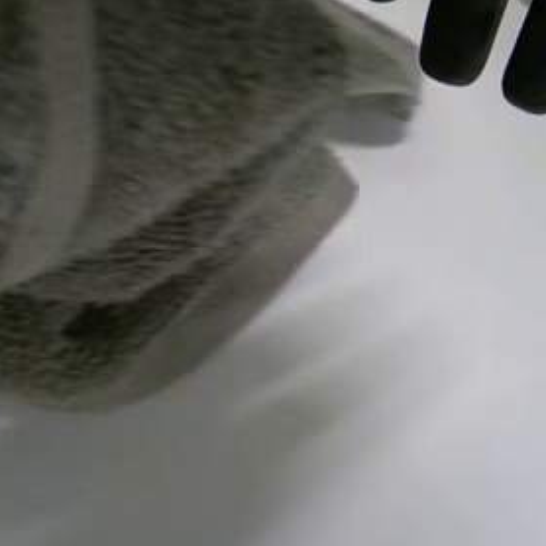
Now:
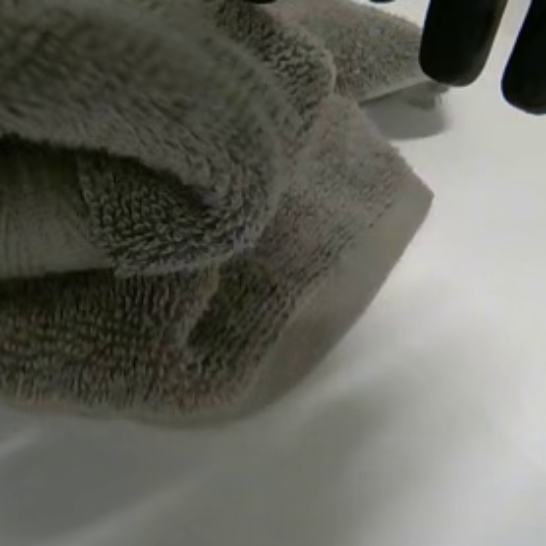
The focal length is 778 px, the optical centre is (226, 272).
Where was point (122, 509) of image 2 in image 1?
[3, 488]
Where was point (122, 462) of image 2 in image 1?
[9, 441]
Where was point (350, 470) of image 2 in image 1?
[237, 459]
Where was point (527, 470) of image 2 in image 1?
[412, 467]
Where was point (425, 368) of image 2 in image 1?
[327, 361]
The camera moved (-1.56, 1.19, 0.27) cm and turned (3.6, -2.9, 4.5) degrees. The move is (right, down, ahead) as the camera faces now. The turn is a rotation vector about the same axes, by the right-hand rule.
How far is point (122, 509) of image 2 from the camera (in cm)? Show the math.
Match in image 1: (3, 488)
Lens distortion: small
Corrected for the turn = (3, 488) rotated by (-3.6, 2.9, -4.5) degrees = (61, 554)
Shift in x = 61 − 122 = -61 px
Pixels from centre = 61 − 226 = -165 px
Depth = (focal length × move right − pixels from centre × move ahead) / shift = (778 × (-1.56) − (-165) × 0.27) / (-61) = (-1213.68 − (-44.55)) / (-61) = -1169.13 / (-61) = 19.2 cm
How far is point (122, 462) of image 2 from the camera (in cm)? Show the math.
Match in image 1: (9, 441)
Lens distortion: small
Corrected for the turn = (9, 441) rotated by (-3.6, 2.9, -4.5) degrees = (64, 506)
Shift in x = 64 − 122 = -58 px
Pixels from centre = 64 − 226 = -162 px
Depth = (focal length × move right − pixels from centre × move ahead) / shift = (778 × (-1.56) − (-162) × 0.27) / (-58) = (-1213.68 − (-43.74)) / (-58) = -1169.94 / (-58) = 20.2 cm
